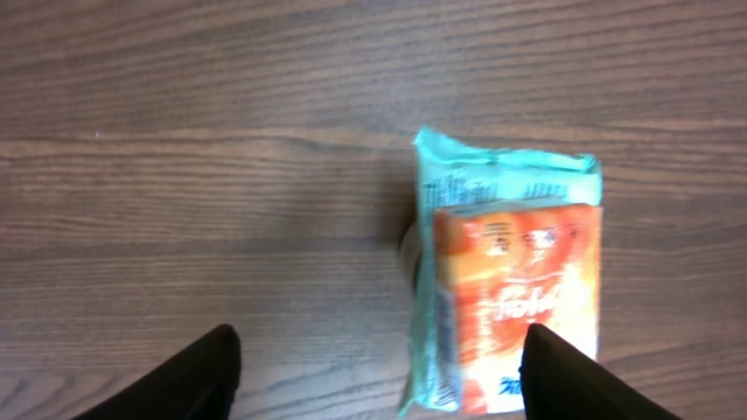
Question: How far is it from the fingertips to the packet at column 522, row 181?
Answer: ~0.091 m.

